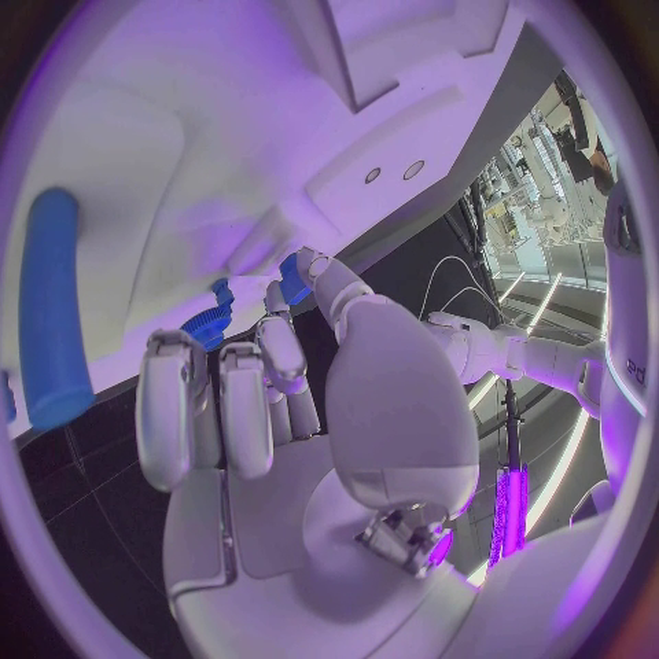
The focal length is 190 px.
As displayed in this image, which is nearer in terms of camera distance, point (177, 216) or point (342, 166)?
point (177, 216)

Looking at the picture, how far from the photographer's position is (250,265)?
0.410 ft

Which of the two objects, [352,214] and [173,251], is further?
[352,214]

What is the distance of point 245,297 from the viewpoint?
7.57 inches

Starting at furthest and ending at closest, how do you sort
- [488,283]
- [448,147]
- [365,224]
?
[488,283] > [365,224] > [448,147]

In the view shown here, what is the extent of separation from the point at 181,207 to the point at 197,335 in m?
0.120

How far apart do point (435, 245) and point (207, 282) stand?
70.3 centimetres

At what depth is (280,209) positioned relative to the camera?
0.342 feet

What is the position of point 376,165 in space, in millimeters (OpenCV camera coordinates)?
(35, -85, 99)

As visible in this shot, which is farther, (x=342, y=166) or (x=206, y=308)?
(x=206, y=308)

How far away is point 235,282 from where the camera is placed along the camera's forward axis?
0.147 m

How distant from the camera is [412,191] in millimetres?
174

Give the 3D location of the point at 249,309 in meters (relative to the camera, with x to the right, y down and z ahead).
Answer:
(-0.099, -0.022, 0.236)

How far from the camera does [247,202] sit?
0.272ft

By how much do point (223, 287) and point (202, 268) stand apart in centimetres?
2.8

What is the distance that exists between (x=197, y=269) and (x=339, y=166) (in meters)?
0.100

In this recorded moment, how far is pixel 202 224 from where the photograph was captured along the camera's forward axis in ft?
0.242

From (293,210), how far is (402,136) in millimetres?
80

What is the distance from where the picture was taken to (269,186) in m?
0.083

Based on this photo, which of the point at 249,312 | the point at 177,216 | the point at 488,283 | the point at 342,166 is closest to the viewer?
the point at 177,216

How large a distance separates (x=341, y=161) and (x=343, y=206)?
39 mm

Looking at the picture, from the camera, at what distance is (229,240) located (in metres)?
0.100

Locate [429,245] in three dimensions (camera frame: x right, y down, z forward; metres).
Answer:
(0.380, -0.243, 0.576)
